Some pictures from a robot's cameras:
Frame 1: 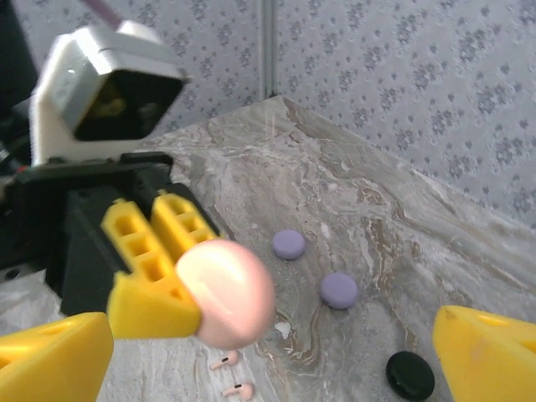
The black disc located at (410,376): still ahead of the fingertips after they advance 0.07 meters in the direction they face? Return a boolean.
True
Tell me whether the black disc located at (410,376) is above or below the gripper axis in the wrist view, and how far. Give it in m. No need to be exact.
Jog 0.24 meters down.
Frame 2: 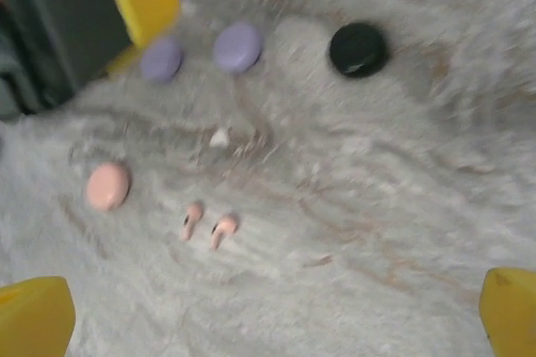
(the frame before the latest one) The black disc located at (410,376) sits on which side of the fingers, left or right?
Should be right.
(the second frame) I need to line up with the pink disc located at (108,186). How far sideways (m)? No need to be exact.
It's 0.16 meters left.
